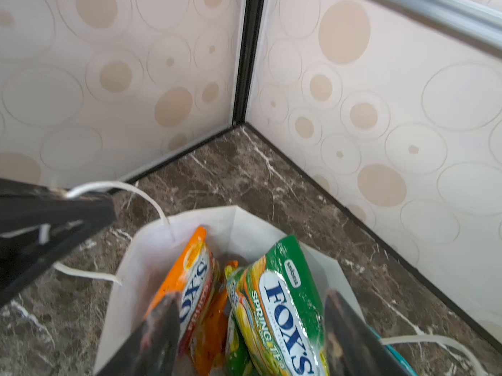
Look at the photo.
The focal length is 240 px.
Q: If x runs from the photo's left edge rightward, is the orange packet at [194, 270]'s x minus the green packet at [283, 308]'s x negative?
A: Yes.
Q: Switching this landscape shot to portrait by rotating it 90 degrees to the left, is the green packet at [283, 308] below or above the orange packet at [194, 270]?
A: Above.
